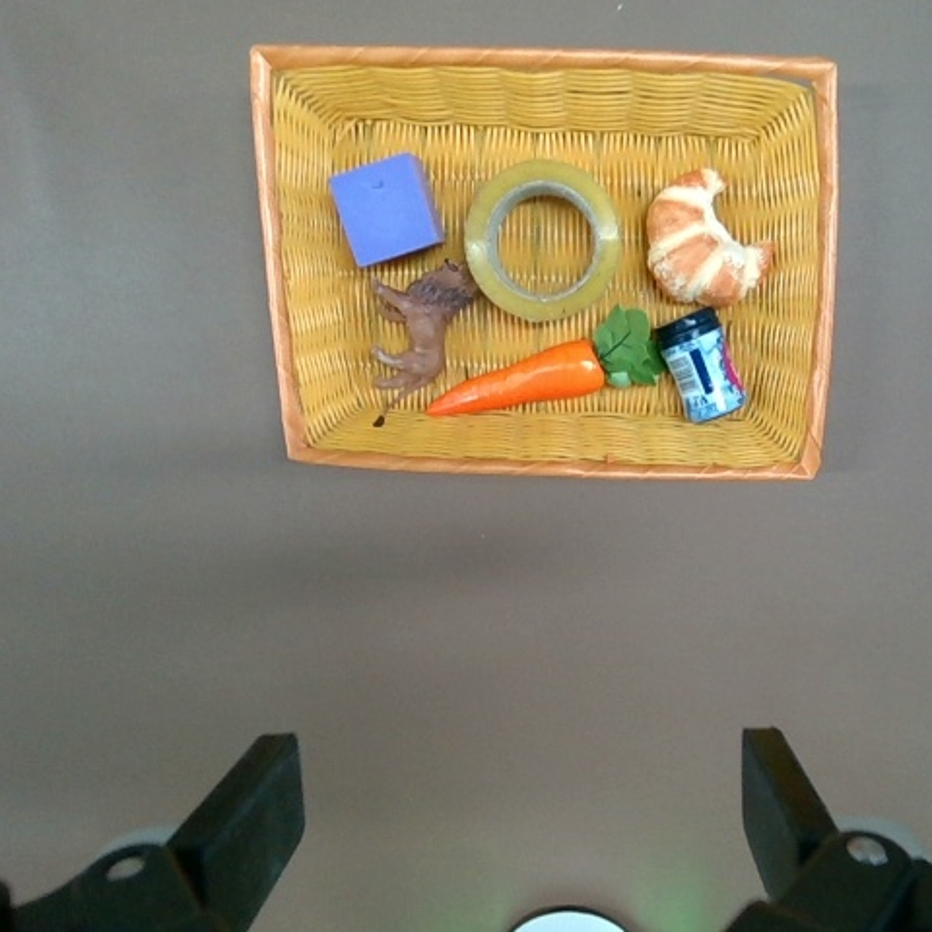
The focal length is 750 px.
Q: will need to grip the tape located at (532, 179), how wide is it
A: About 4 in.
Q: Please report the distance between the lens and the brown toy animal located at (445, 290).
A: About 22 in from the camera.
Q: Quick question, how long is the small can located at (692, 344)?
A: It comes to about 3 in.
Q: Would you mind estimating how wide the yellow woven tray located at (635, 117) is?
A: Probably around 16 in.
